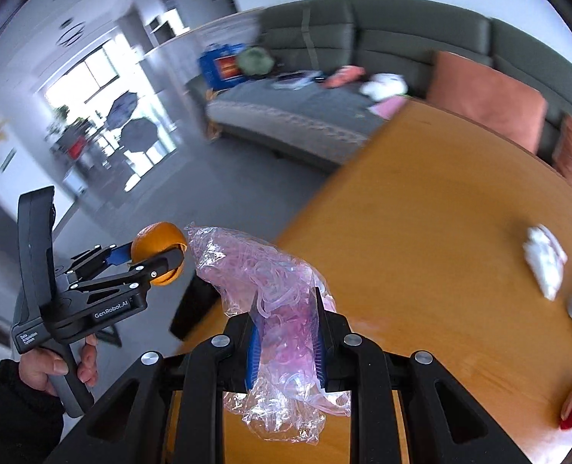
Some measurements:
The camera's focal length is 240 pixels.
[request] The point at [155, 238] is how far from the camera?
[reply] 18.0 cm
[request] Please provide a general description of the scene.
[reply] A black gripper holds a piece of crumpled, translucent plastic beside a wooden table in an indoor room. At the left, a hand grips the handle of another black gripper, which holds an orange object. A dark sofa with several items on it stands in the background, near a bright window.
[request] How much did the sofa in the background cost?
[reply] The photo cannot show its cost.
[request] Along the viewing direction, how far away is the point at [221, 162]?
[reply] 160.6 cm
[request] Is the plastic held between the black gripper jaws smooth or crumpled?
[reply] The plastic held between the jaws is crumpled.
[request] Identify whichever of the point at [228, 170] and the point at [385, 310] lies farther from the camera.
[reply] the point at [228, 170]
